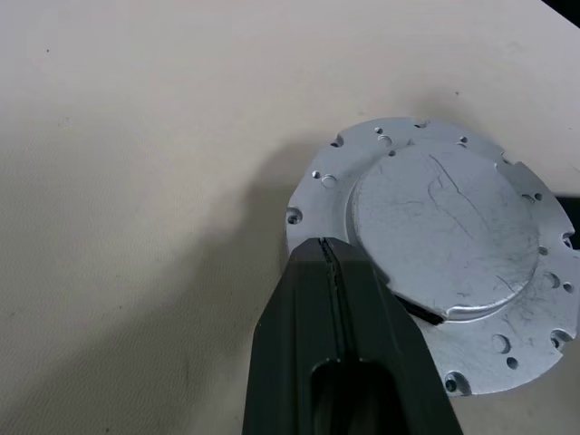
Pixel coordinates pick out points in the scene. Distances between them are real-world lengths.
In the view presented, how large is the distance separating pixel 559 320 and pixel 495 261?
0.87 inches

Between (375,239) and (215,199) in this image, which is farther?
(215,199)

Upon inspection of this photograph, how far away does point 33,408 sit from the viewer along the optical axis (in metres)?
0.083

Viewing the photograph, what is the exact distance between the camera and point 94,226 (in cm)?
10.9

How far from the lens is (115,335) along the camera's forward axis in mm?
96

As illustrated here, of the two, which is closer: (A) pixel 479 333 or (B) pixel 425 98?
(A) pixel 479 333

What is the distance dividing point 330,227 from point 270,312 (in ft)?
0.144

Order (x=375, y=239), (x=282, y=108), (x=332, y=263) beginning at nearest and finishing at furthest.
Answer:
1. (x=332, y=263)
2. (x=375, y=239)
3. (x=282, y=108)

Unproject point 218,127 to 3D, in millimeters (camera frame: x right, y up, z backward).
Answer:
(-28, 36, -140)

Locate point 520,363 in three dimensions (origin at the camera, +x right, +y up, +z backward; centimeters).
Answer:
(6.0, -3.7, -9.1)

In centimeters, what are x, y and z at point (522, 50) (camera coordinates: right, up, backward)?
(17.6, 12.8, -26.4)

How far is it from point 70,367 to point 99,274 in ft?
0.084

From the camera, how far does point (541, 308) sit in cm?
9.7

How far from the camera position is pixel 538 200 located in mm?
114

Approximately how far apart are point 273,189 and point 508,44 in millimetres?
247

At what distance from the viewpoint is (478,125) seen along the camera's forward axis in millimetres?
204

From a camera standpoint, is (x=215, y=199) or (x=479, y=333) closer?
(x=479, y=333)

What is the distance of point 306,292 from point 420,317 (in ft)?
0.131

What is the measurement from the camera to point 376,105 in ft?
0.592

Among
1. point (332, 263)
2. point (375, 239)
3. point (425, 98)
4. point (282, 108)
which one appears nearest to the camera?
point (332, 263)

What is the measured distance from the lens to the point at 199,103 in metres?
0.142

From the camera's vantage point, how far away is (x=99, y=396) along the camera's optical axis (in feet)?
0.288

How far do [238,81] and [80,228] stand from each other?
0.090 metres
